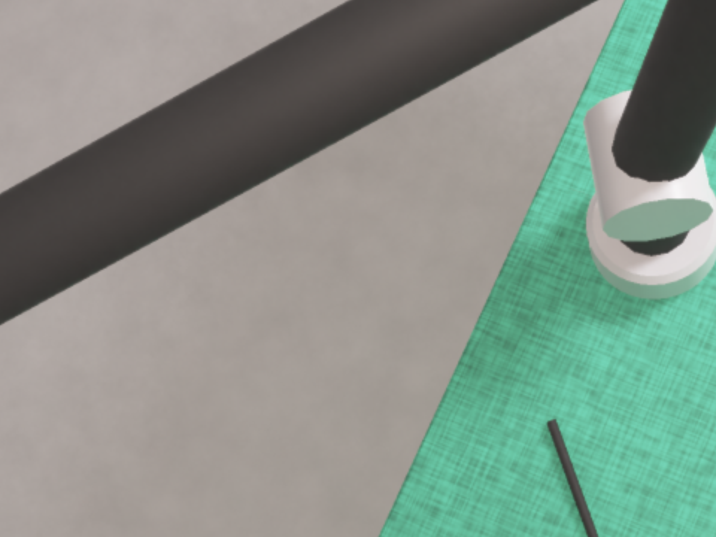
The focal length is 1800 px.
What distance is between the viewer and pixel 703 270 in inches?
41.45

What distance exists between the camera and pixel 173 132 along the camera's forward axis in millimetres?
684

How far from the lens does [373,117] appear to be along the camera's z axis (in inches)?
27.20

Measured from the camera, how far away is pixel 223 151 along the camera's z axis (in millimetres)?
682

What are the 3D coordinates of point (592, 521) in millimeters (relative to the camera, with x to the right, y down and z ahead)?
(135, 145, 1031)

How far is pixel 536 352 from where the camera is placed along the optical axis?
107.5cm

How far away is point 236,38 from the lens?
2132mm

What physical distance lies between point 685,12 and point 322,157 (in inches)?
50.43

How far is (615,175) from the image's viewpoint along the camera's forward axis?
950 millimetres

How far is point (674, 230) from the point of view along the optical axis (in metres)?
0.981

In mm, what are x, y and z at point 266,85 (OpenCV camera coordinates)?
(-35, -69, 680)

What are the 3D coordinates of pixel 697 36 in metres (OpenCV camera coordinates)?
(0.150, -0.103, 0.798)

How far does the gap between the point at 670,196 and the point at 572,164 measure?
7.03 inches

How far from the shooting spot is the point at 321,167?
205.6cm
